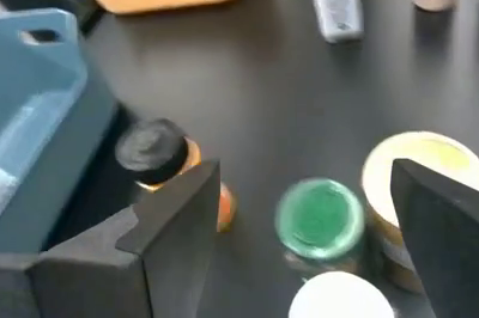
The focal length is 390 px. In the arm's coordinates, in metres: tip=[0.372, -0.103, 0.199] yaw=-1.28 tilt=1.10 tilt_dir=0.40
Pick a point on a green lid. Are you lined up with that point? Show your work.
Green lid: pixel (316, 216)
Going straight down, the gripper lands at: (339, 285)
Error right in the picture ≈ -0.008 m
Error up in the picture ≈ 0.034 m
Picture right, in the arm's axes = (cos(yaw), sin(yaw)) = (cos(-1.28), sin(-1.28)) = (0.287, -0.958)
Picture up, in the arm's axes = (-sin(yaw), cos(yaw)) = (0.958, 0.287)
Move = error right × picture right + error up × picture up = -0.008 × (0.287, -0.958) + 0.034 × (0.958, 0.287) = (0.030, 0.017) m
Goal = tip + move = (0.372, -0.103) + (0.030, 0.017) = (0.402, -0.086) m
Length of the move = √(0.030² + 0.017²) = 0.034 m
Lined up (within 0.02 m)? 0.034 ≥ 0.02, so no
